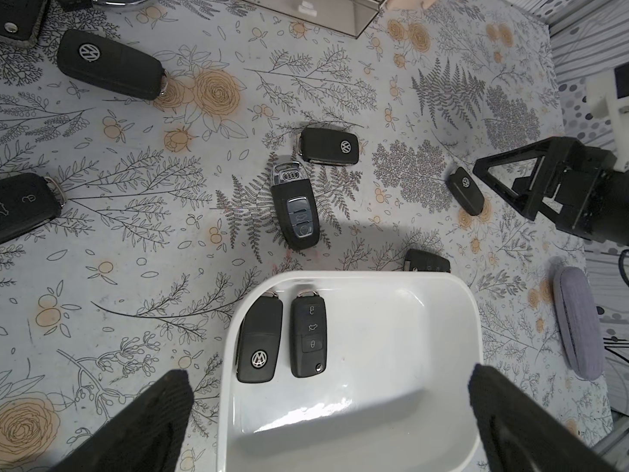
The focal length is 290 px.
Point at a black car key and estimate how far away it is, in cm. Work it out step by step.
Pixel: (97, 60)
Opposite edges: (104, 88), (119, 43)
Apparent size = sqrt((119 - 104)^2 + (88 - 43)^2) = 47 px
True size ≈ 3.5 cm
Distance = focal length * true size / apparent size = 290 * 3.5 / 47 = 21.6 cm
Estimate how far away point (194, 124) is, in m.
0.26
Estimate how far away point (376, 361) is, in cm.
30.7
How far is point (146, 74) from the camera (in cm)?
23.0
